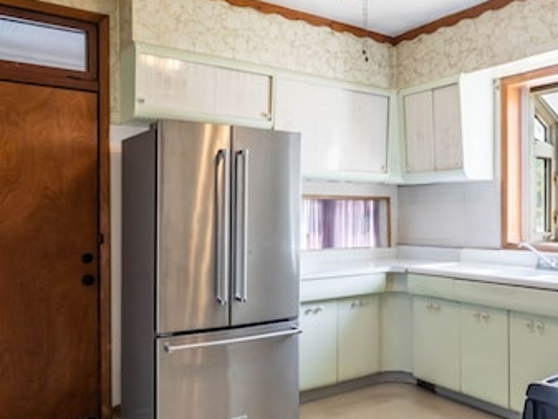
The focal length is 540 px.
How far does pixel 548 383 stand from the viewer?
1.11 metres

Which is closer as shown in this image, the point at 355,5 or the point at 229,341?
the point at 229,341

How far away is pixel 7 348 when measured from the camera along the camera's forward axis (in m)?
3.25

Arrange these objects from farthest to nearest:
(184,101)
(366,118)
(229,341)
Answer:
(366,118)
(184,101)
(229,341)

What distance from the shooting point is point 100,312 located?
3451 mm

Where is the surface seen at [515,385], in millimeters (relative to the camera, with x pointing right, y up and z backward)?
(1376, -1020, -2975)

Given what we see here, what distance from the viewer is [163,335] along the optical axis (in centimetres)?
278

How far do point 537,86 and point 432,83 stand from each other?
73 cm

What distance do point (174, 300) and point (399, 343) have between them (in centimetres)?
182

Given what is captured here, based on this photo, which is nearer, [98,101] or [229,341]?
[229,341]

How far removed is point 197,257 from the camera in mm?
2856

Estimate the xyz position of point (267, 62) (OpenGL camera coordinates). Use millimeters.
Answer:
(-64, 994, -3738)

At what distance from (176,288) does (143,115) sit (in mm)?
1128

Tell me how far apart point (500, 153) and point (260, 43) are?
1.85 m

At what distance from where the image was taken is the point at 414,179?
13.6ft

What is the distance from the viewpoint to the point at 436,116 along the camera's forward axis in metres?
3.91

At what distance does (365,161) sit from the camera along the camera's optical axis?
13.5 ft

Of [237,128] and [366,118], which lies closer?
[237,128]

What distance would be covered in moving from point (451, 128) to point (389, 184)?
0.88 meters

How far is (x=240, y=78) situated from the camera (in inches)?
142

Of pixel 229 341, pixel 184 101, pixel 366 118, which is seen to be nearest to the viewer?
pixel 229 341

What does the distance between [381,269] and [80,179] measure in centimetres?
204

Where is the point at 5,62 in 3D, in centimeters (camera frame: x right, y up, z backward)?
(-151, 82, -329)
